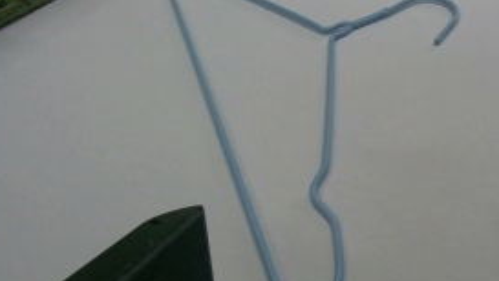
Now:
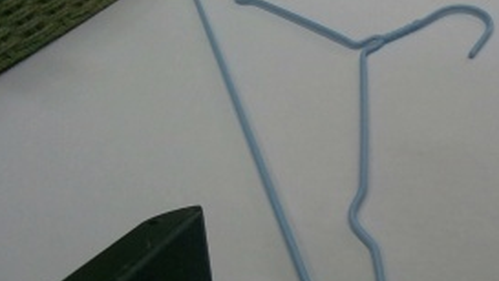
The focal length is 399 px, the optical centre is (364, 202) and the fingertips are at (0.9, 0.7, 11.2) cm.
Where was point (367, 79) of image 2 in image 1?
[334, 63]
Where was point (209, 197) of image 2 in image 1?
[177, 178]
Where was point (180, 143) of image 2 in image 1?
[147, 123]
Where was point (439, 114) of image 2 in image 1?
[404, 97]
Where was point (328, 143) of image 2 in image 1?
[293, 123]
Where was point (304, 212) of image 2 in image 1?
[266, 188]
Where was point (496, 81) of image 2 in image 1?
[459, 67]
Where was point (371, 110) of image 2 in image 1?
[337, 92]
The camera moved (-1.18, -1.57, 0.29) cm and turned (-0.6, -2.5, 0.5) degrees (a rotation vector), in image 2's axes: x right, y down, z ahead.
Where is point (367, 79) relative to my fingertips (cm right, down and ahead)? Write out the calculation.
In image 1: (334, 63)
Lens distortion: small
With the camera's turn undone = (334, 63) rotated by (0.6, 2.5, -0.5) degrees = (350, 59)
Shift in y = 59 − 79 = -20 px
Pixels from centre = 59 − 202 = -143 px
Depth = (focal length × move down − pixels from centre × move ahead) / shift = (399 × (-1.57) − (-143) × 0.29) / (-20) = (-626.43 − (-41.47)) / (-20) = -584.96 / (-20) = 29.2 cm
Right of the camera = (x − centre x) × depth / focal length = (367 − 364) × 29.2 / 399 = 0.2 cm
Down from the camera = (y − centre y) × depth / focal length = (79 − 202) × 29.2 / 399 = -9.0 cm
From the fingertips = (right, down, depth) − fingertips = (0.2, -9.0, 29.2) − (0.9, 0.7, 11.2) = (-0.7, -9.7, 18.0) cm
Between the fingers? no
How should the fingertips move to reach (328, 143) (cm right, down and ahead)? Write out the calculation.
In image 1: (293, 123)
Lens distortion: small
With the camera's turn undone = (293, 123) rotated by (0.6, 2.5, -0.5) degrees = (310, 120)
Shift in y = 120 − 143 = -23 px
Pixels from centre = 120 − 202 = -82 px
Depth = (focal length × move down − pixels from centre × move ahead) / shift = (399 × (-1.57) − (-82) × 0.29) / (-23) = (-626.43 − (-23.78)) / (-23) = -602.65 / (-23) = 26.2 cm
Right of the camera = (x − centre x) × depth / focal length = (328 − 364) × 26.2 / 399 = -2.4 cm
Down from the camera = (y − centre y) × depth / focal length = (143 − 202) × 26.2 / 399 = -3.9 cm
From the fingertips = (right, down, depth) − fingertips = (-2.4, -3.9, 26.2) − (0.9, 0.7, 11.2) = (-3.3, -4.6, 15.0) cm
Between the fingers? no
